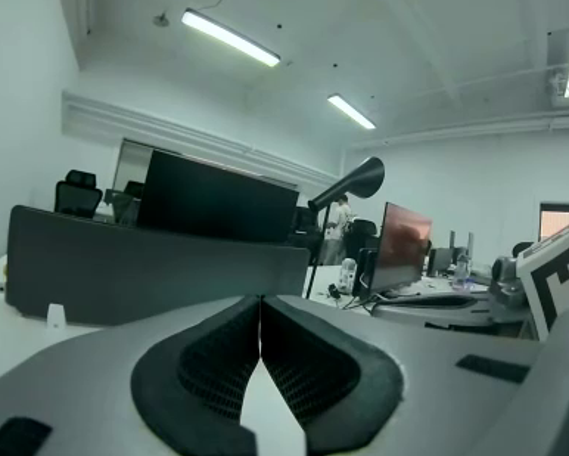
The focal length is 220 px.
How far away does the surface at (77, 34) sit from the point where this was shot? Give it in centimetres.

About 140.5 centimetres.

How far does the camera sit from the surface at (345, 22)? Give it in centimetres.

About 196.9 centimetres.

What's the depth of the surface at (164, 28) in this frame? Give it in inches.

About 79.6 inches.

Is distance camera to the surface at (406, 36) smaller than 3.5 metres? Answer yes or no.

Yes.

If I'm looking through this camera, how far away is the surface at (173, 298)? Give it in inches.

About 20.2 inches.

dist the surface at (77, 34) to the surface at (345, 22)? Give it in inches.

About 136.4 inches.

